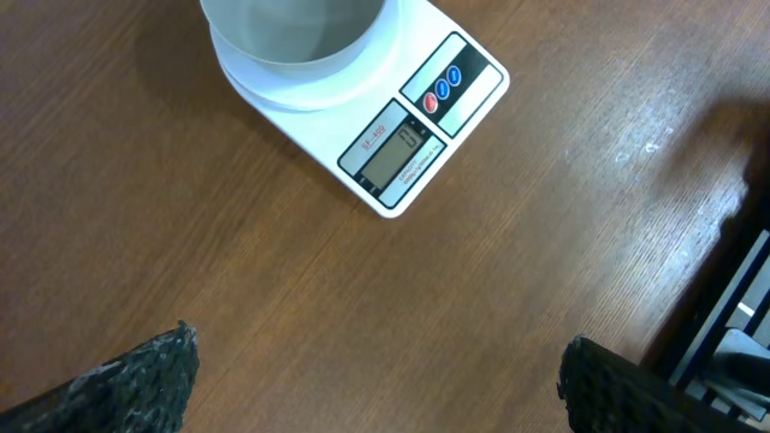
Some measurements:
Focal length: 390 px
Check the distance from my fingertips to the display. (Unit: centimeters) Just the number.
22
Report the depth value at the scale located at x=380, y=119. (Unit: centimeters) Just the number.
30
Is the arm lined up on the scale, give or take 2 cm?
Yes.
